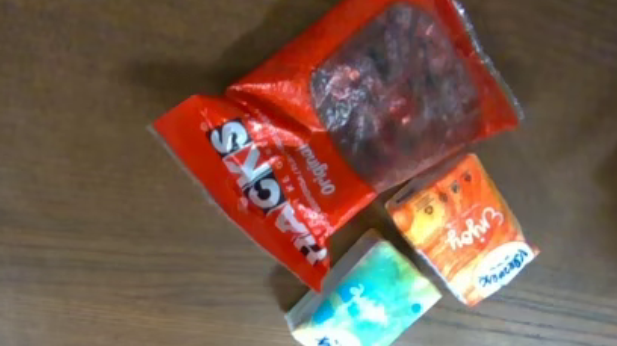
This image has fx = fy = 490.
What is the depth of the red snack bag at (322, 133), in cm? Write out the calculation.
Actual span ≈ 15.0 cm
Edge pixels: (227, 213), (463, 17)
Span in pixels = √((463 - 227)² + (213 - 17)²) = 307 px
Distance from the camera = focal length · actual span / span in pixels = 490 · 15.0 / 307 = 23.9 cm
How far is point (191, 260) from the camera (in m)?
0.281
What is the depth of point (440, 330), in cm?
31.3
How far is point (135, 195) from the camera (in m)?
0.267
